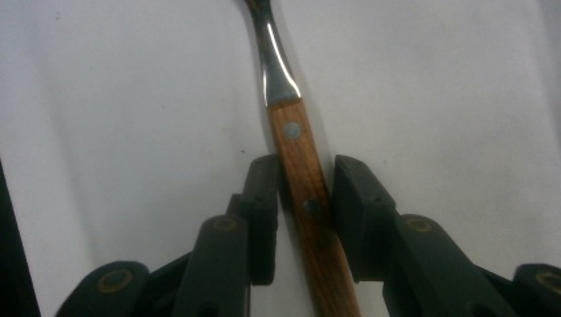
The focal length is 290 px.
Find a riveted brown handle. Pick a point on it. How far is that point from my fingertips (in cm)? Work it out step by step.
Where the fingertips would meet: at (302, 175), depth ≈ 11.2 cm
Riveted brown handle: at (330, 283), depth ≈ 9.8 cm
Ahead = object depth − fingertip depth = 9.8 − 11.2 = -1.4 cm
Right of the fingertips ≈ 0.8 cm
Down from the fingertips ≈ 3.6 cm
Straight-line distance = √(ahead² + right² + down²) = √((-1.4)² + 0.8² + 3.6²) = 3.9 cm
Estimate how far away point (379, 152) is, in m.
0.111
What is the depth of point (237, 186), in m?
0.111
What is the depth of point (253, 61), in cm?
11.0
